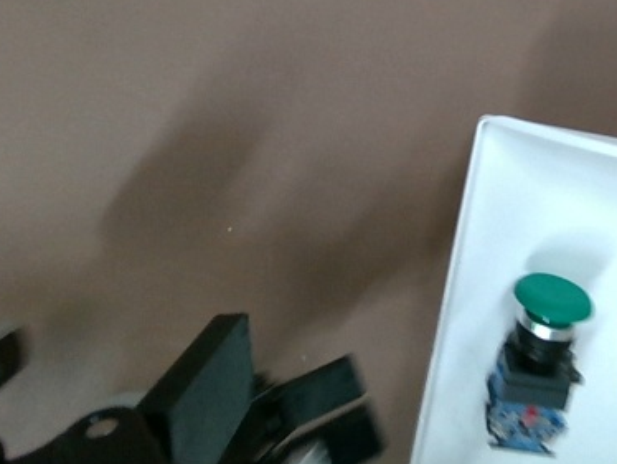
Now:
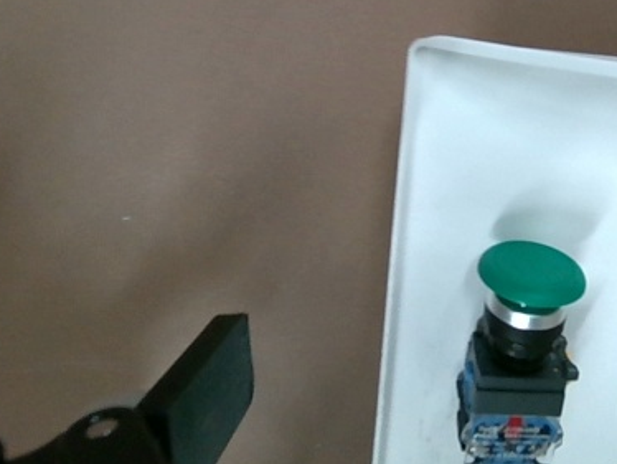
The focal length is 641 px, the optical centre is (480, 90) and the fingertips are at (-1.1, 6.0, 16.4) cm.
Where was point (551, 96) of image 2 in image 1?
[579, 167]
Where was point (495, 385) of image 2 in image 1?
[519, 380]
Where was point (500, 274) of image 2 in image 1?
[530, 295]
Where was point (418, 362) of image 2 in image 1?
[458, 363]
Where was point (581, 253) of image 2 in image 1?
[592, 288]
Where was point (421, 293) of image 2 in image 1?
[467, 307]
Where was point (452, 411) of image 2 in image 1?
[481, 404]
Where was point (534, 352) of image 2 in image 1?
[550, 358]
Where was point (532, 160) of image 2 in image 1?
[560, 214]
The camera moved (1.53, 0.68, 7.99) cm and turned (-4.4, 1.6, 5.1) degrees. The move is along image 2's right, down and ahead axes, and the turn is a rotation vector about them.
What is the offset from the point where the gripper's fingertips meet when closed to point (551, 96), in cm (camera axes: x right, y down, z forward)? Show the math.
In image 1: (579, 167)
Lens distortion: small
With the camera's turn undone = (579, 167) rotated by (4.4, -1.6, -5.1) degrees = (564, 109)
Disparity in x = 564 - 551 = 13 px
Pixels from centre = 564 - 480 = 84 px
Depth = (focal length * move right - pixels from centre * move ahead) / disparity = (641 * 1.53 - 84 * 7.99) / 13 = (980.73 - 671.16) / 13 = 309.57 / 13 = 23.8 cm
Right of the camera = (x - centre x) * depth / focal length = (551 - 480) * 23.8 / 641 = 2.6 cm
Down from the camera = (y - centre y) * depth / focal length = (96 - 90) * 23.8 / 641 = 0.2 cm
Offset = (right, down, depth) - fingertips = (2.6, 0.2, 23.8) - (-1.1, 6.0, 16.4) = (3.7, -5.8, 7.4) cm
Is that point where the fingertips would close? no
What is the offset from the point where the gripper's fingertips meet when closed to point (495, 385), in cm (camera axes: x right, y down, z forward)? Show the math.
In image 1: (519, 380)
Lens distortion: small
With the camera's turn undone = (519, 380) rotated by (4.4, -1.6, -5.1) degrees = (523, 319)
Disparity in y = 319 - 385 = -66 px
Pixels from centre = 319 - 90 = 229 px
Depth = (focal length * move down - pixels from centre * move ahead) / disparity = (641 * 0.68 - 229 * 7.99) / (-66) = (435.88 - 1829.71) / (-66) = -1393.83 / (-66) = 21.1 cm
Right of the camera = (x - centre x) * depth / focal length = (495 - 480) * 21.1 / 641 = 0.5 cm
Down from the camera = (y - centre y) * depth / focal length = (385 - 90) * 21.1 / 641 = 9.7 cm
Offset = (right, down, depth) - fingertips = (0.5, 9.7, 21.1) - (-1.1, 6.0, 16.4) = (1.6, 3.7, 4.7) cm
Is that point where the fingertips would close? no
